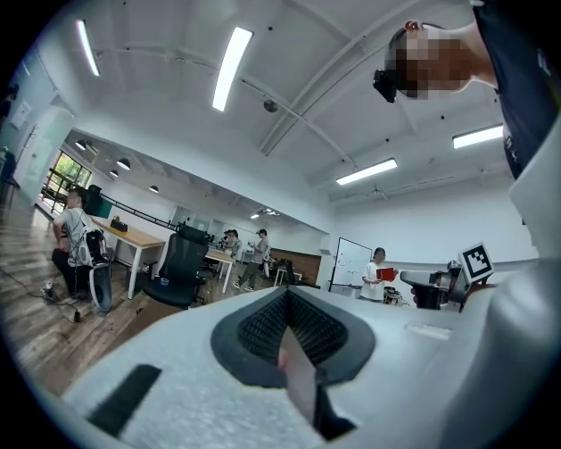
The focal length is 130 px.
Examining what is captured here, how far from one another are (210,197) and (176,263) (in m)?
4.664

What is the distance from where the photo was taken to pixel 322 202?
395.1 cm

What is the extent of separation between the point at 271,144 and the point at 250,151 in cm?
54.8

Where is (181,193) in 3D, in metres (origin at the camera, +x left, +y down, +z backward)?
(4.177, -1.292, -4.896)

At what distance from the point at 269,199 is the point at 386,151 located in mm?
2702

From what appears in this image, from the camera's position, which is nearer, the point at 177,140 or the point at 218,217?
the point at 177,140

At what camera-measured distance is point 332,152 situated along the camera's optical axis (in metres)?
2.582

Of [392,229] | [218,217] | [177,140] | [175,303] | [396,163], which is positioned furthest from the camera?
[218,217]

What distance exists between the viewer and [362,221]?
3.310 m

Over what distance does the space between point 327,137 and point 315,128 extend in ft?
1.283

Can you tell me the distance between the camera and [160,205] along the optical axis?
185.89 inches

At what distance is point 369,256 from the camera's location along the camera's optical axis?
109.22 inches

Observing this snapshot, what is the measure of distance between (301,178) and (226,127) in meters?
2.351

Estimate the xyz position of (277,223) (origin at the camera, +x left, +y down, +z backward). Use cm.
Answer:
(12.2, -4.2, -620.8)

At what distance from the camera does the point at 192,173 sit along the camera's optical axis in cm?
236.0

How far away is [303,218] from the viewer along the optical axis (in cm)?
354.9

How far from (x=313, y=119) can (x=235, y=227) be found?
194.39 inches

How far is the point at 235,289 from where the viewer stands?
3021 millimetres

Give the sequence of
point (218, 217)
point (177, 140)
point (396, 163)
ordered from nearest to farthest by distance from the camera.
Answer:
point (396, 163)
point (177, 140)
point (218, 217)

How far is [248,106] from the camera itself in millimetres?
2109

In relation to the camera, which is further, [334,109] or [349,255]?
[349,255]

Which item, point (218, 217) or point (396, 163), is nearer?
point (396, 163)

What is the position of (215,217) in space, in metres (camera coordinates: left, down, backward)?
(2.758, -0.295, -5.405)
